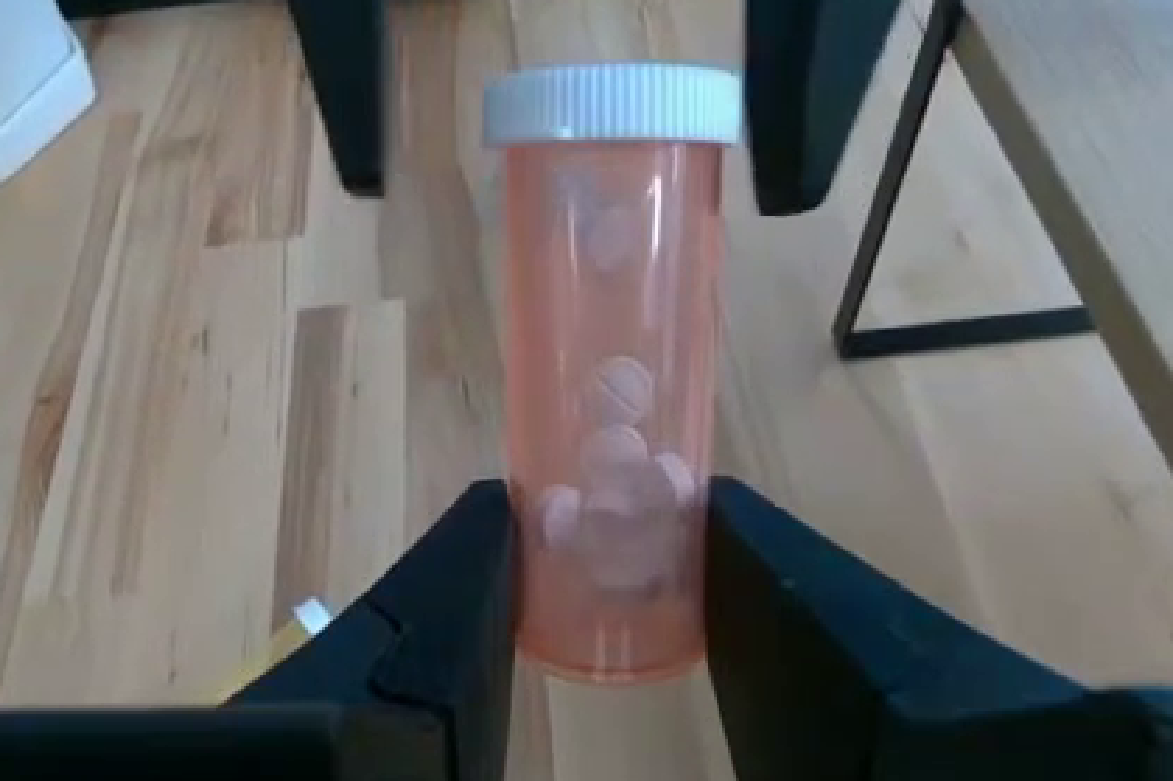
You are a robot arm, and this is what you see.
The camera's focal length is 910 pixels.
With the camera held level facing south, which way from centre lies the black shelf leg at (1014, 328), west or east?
west

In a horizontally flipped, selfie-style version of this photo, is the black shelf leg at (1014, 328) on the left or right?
left

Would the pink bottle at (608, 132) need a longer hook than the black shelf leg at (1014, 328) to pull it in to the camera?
no

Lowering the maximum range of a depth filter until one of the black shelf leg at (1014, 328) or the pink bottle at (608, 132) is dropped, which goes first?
the black shelf leg

